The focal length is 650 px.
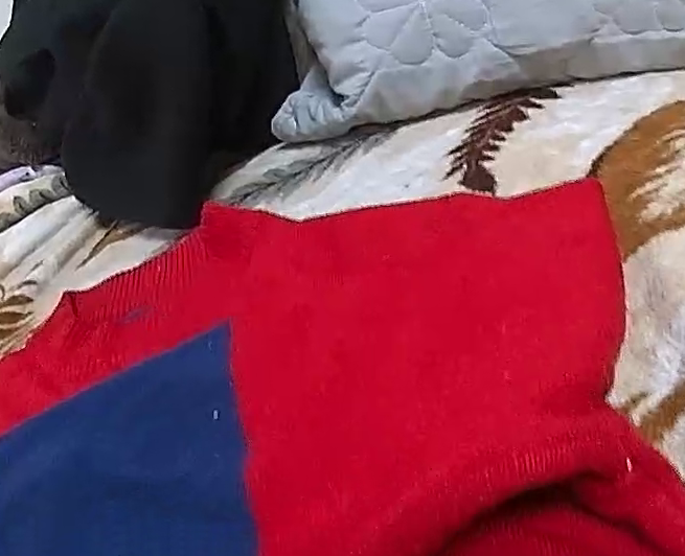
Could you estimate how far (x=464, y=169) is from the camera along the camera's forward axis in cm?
33.4

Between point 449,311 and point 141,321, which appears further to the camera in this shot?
point 141,321

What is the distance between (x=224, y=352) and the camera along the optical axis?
0.751 ft

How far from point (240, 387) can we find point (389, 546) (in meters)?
0.09

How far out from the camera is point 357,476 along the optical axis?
15.7 cm

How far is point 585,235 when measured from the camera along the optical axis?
0.22 m

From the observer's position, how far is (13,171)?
0.61 meters

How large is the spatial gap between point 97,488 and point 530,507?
13.8 centimetres

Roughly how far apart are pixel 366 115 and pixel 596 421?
0.31 meters

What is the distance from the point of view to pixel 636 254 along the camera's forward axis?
0.23 meters

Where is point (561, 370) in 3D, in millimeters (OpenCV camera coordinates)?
(52, 21, 148)

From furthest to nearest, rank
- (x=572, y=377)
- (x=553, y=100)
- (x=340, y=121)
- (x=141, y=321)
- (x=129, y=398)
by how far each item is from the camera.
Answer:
1. (x=340, y=121)
2. (x=553, y=100)
3. (x=141, y=321)
4. (x=129, y=398)
5. (x=572, y=377)

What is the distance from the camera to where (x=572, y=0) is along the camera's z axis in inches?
13.77

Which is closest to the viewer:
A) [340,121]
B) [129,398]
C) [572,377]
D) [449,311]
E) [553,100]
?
[572,377]

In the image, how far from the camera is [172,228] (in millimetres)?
417

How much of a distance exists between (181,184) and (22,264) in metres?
0.22

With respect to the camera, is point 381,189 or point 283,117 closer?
point 381,189

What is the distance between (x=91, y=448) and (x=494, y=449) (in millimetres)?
148

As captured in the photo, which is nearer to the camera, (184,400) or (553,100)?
(184,400)

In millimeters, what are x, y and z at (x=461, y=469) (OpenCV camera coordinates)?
(26, 42, 135)

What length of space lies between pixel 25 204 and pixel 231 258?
377mm

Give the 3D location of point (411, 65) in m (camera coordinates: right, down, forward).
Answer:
(0.040, -0.134, 0.385)

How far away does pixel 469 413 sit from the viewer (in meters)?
0.15
